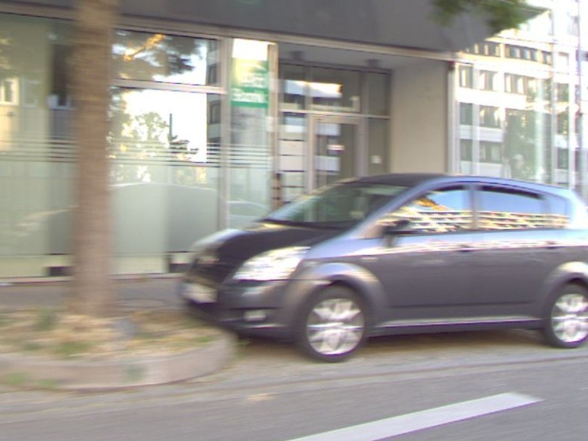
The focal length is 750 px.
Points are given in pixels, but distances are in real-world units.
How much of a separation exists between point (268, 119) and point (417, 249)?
528cm

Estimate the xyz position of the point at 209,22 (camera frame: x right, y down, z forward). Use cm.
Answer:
(-125, -282, 1097)

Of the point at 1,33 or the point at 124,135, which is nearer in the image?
the point at 1,33

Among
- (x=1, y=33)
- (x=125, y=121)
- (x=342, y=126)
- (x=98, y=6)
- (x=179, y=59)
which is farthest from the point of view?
(x=342, y=126)

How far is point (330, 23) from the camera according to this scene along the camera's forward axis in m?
11.6

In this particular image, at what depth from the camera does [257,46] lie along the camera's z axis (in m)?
11.8

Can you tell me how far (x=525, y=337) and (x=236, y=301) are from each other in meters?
3.54

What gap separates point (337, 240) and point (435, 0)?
228 cm

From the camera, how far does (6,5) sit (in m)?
9.28

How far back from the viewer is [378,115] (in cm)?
1507

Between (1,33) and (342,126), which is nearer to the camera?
(1,33)

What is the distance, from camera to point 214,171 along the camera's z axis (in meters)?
11.4

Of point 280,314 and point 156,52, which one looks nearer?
point 280,314

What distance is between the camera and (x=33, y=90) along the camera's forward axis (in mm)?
9863

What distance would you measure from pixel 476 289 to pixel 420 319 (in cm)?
70

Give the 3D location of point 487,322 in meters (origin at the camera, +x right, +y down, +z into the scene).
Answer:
(1.75, 0.90, 7.47)

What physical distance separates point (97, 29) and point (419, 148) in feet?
29.4

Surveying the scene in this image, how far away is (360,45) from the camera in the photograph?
40.8 ft

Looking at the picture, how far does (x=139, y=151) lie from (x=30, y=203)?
1.80 meters

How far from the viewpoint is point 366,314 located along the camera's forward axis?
264 inches

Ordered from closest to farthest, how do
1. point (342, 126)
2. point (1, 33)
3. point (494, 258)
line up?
point (494, 258) < point (1, 33) < point (342, 126)

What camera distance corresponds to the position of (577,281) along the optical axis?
26.7ft

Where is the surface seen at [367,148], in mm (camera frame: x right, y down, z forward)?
(1402, -1389, 15332)
